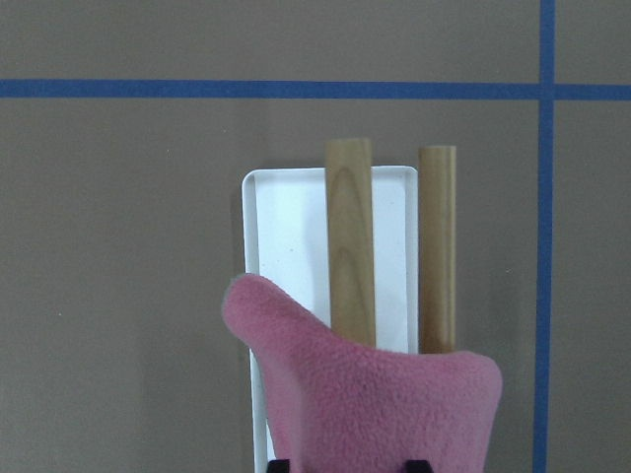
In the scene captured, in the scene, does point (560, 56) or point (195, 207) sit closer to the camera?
point (195, 207)

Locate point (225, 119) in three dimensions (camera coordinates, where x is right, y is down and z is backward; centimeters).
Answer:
(-5.2, -6.9, -26.5)

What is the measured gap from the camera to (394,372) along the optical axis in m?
0.142

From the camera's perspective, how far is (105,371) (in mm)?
268

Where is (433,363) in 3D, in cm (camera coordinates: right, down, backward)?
(3.8, 4.0, -14.9)

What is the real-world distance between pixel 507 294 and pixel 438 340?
126 millimetres

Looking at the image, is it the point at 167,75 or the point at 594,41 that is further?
the point at 594,41

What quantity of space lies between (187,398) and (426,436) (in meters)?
0.177

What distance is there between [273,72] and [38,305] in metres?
0.190

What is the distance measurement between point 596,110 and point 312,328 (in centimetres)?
25.4

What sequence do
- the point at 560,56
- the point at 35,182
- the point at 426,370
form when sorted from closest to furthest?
the point at 426,370 → the point at 35,182 → the point at 560,56

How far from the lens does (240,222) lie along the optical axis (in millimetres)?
271

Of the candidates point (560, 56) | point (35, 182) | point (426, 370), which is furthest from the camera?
point (560, 56)

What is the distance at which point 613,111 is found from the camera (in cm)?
29.7

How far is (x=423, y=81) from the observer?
0.279 m

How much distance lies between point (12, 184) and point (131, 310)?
95 millimetres

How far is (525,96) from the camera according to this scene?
0.288 metres

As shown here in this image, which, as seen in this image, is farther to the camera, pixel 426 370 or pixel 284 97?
pixel 284 97

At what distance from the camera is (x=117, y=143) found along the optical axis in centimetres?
25.9

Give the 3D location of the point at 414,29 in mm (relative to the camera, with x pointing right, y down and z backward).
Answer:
(59, -126, -275)

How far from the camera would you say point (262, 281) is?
20.4cm

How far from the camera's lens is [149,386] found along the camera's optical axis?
0.272m

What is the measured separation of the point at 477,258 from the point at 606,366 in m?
0.122
